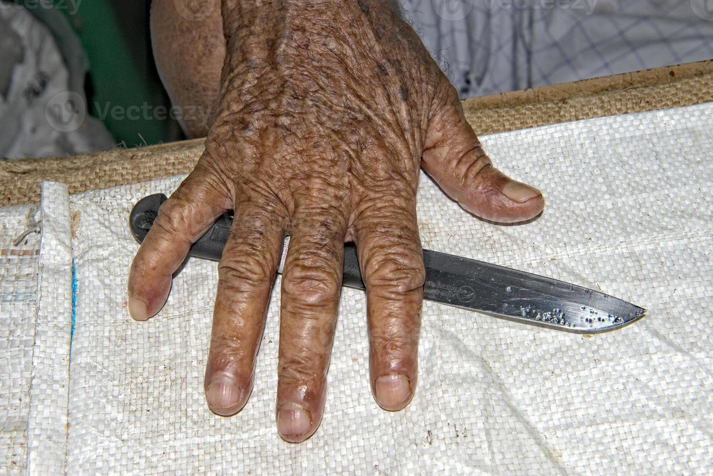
### How far into the scene is the knife, counting from the camera (inches)? Digits only.
10.6

### Calculate the distance from point column 274, row 170 to the knife near column 454, row 282. Report lengths in inches. Digits only.
3.3

### What is the depth value of point column 87, row 53 (inches)? Digits only.
15.5

### 20 inches — is point column 698, row 403 closer than that to the camera? Write 1 for yes and 0 for no.
1

### Next, the distance between point column 698, row 403 and point column 87, row 53. Report lengths in inches. Digits only.
13.8

